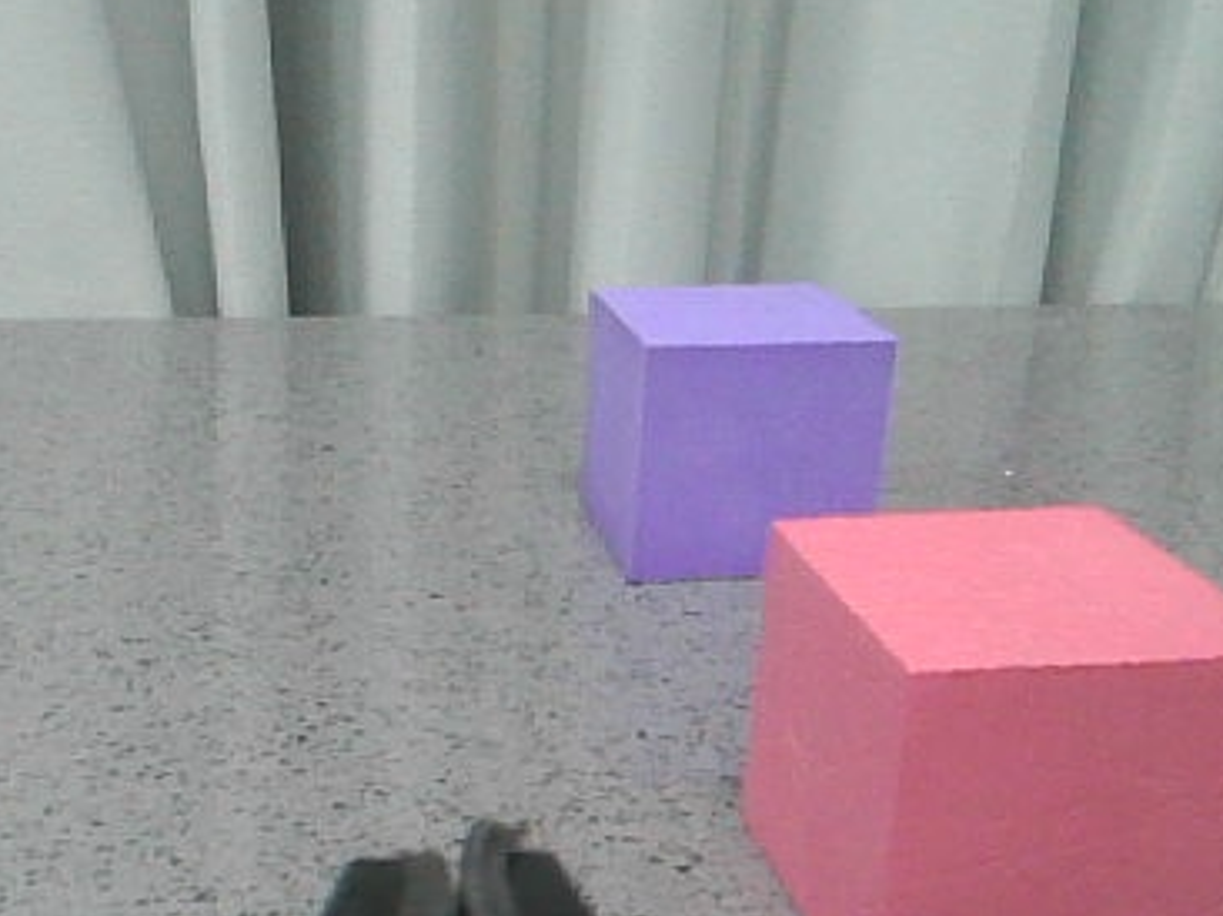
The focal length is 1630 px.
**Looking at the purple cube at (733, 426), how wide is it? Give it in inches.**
about 3.1 inches

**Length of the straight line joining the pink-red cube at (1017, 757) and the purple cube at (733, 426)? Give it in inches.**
about 6.6 inches

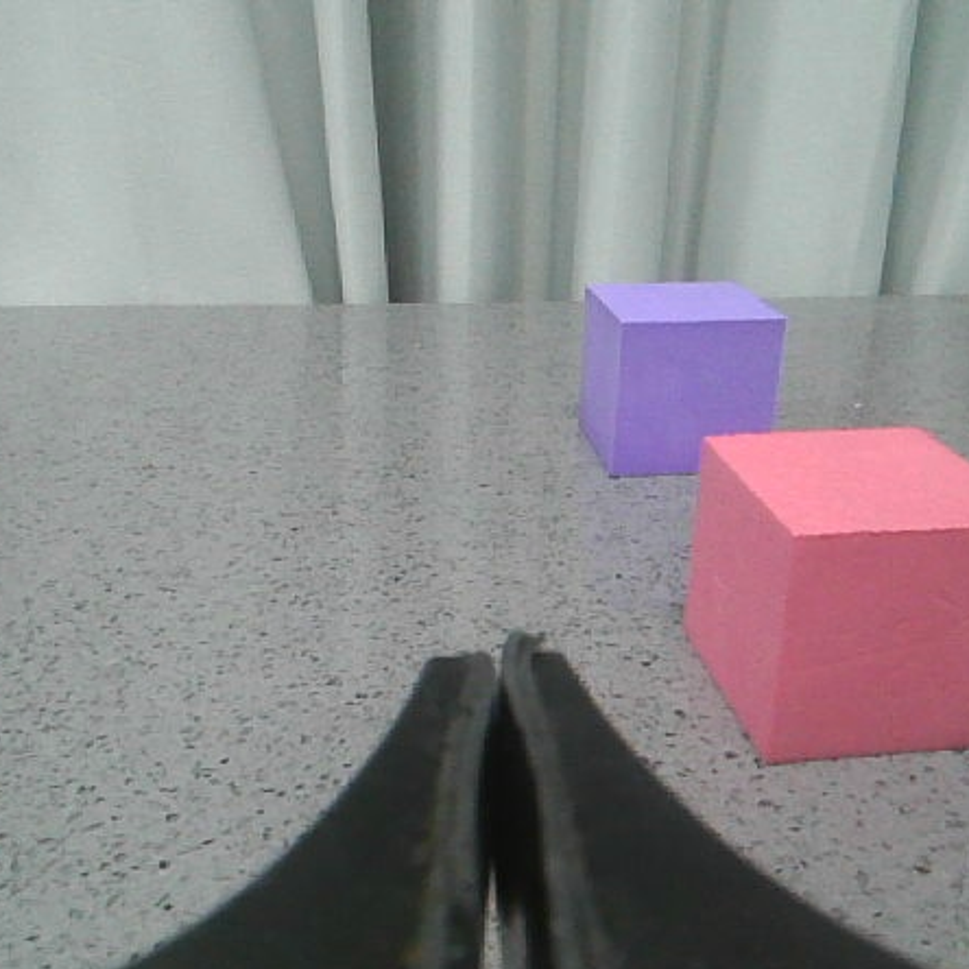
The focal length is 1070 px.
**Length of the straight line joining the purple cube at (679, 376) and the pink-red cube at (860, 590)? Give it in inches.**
about 6.5 inches

